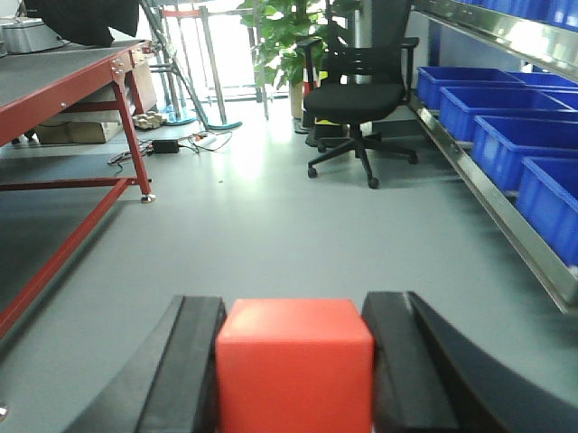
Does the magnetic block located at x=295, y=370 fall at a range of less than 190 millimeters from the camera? Yes.
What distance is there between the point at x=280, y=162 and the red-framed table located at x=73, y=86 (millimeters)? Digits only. 1302
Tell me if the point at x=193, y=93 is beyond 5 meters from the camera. No.
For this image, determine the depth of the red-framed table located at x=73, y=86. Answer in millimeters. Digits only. 1773
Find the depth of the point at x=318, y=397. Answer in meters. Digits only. 0.090
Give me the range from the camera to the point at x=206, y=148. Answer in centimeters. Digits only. 311.4
